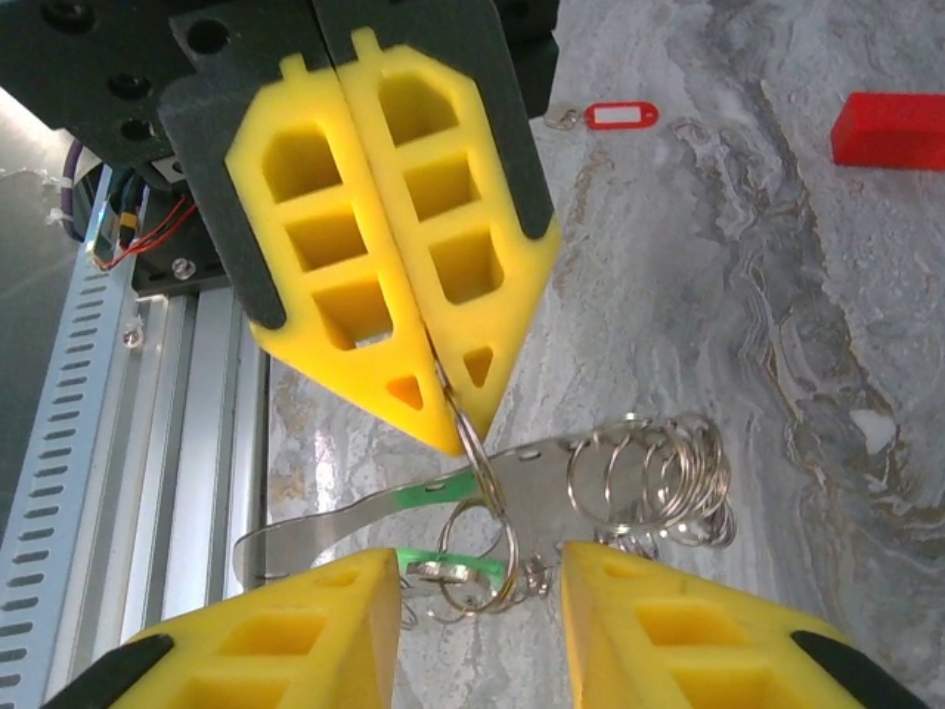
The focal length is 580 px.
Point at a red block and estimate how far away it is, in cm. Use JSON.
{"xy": [880, 129], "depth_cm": 31.7}
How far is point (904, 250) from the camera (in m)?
0.310
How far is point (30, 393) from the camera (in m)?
0.332
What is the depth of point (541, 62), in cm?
13.3
